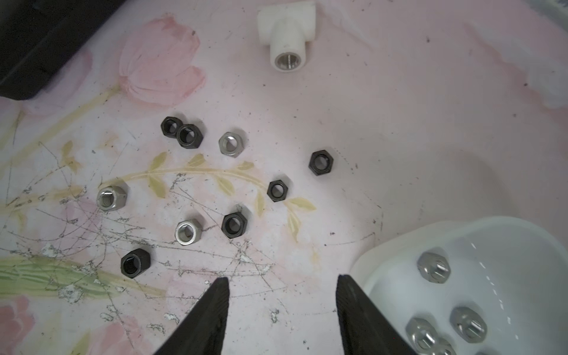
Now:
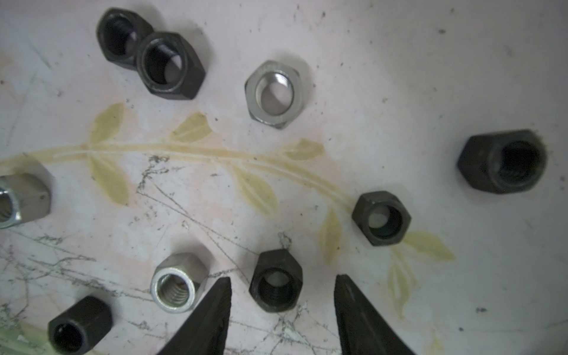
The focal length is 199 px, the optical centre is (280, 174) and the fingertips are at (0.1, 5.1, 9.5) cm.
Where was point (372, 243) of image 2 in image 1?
[273, 201]
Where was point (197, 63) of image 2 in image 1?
[200, 134]
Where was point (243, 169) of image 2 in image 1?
[219, 176]
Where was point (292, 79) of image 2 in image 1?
[236, 138]
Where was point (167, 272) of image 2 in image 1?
[183, 224]
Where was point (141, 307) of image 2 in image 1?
[167, 252]
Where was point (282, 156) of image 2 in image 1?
[236, 169]
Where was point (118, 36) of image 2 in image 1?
[169, 126]
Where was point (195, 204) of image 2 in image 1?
[197, 194]
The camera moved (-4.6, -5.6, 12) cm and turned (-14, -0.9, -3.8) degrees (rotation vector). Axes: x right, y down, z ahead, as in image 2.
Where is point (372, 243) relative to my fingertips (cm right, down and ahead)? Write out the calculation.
In image 1: (273, 201)
Lens distortion: small
Without the rotation = (273, 201) rotated by (14, 0.9, 3.8) degrees = (276, 152)
Parallax in x = 276 - 372 = -96 px
Pixels from centre = 276 - 280 = -4 px
Depth = (focal length · move right - pixels from centre · move ahead) / parallax = (199 · (-4.6) - (-4) · 12) / (-96) = (-915.4 - (-48)) / (-96) = -867.4 / (-96) = 9.0 cm
Right of the camera ≈ 4.2 cm
Down from the camera ≈ 2.9 cm
Offset = (right, down, depth) - fingertips = (4.2, 2.9, 9.0) - (0.1, 5.1, 9.5) = (4.1, -2.2, -0.5) cm
Between the fingers? no
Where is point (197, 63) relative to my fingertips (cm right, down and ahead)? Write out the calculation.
In image 1: (200, 134)
Lens distortion: small, but non-square pixels can throw off triangulation
Depth ≈ 9.2 cm
Right of the camera ≈ -3.9 cm
Down from the camera ≈ -4.8 cm
Offset = (right, down, depth) - fingertips = (-3.9, -4.8, 9.2) - (0.1, 5.1, 9.5) = (-4.0, -9.9, -0.3) cm
Between the fingers? no
